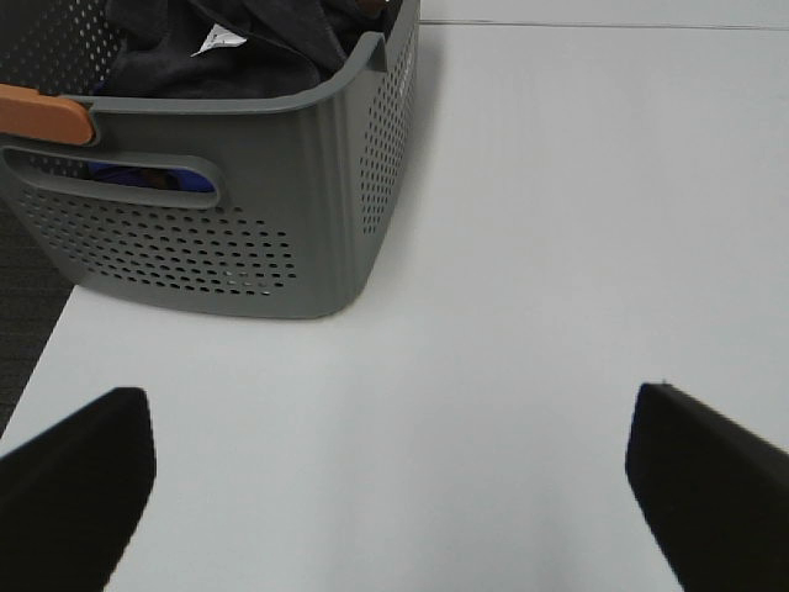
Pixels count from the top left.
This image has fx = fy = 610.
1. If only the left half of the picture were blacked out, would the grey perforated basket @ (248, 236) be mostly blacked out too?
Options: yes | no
yes
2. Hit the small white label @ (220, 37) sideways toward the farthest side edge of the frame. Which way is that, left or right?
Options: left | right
right
